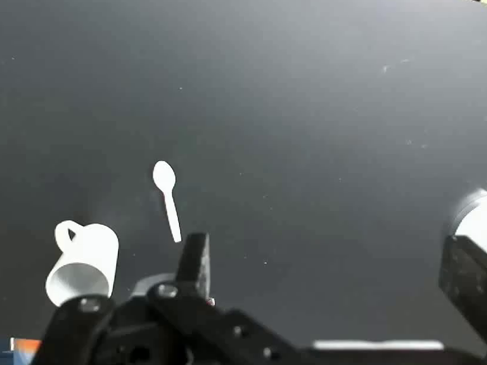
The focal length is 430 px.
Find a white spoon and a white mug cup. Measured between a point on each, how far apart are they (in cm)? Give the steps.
White spoon: at (163, 175), depth ~ 66.1 cm
White mug cup: at (82, 274), depth ~ 67.2 cm
Difference in the image plane ~ 20.0 cm
Depth difference = 67.2 - 66.1 = 1.1 cm
Distance = sqrt(difference in the image plane**2 + depth difference**2) = sqrt(20.0**2 + 1.1**2) = 20.0 cm
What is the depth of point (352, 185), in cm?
72.2
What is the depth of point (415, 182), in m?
0.736
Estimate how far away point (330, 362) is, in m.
0.092
